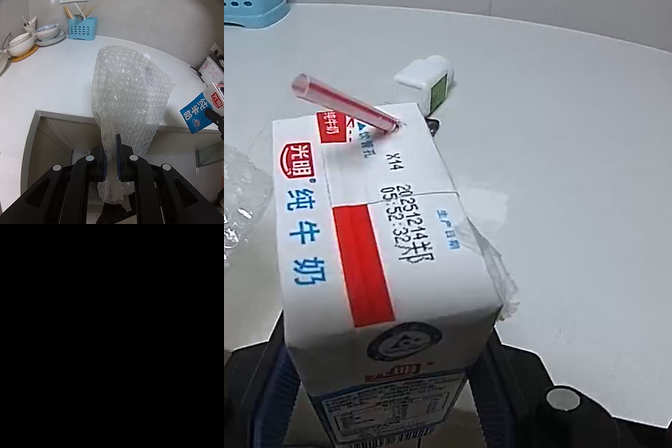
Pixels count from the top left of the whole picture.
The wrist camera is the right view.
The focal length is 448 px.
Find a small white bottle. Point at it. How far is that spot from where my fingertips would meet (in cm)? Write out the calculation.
Where the fingertips would meet: pixel (392, 326), depth ~ 12.9 cm
Small white bottle: pixel (426, 83), depth ~ 40.4 cm
Forward = object depth - fingertip depth = 40.4 - 12.9 = 27.5 cm
Right of the fingertips ~ 3.4 cm
Down from the fingertips ~ -14.7 cm
Total distance = sqrt(forward**2 + right**2 + down**2) = sqrt(27.5**2 + 3.4**2 + (-14.7)**2) = 31.4 cm
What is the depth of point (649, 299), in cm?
28.0
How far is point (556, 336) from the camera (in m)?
0.268
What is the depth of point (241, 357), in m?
0.090
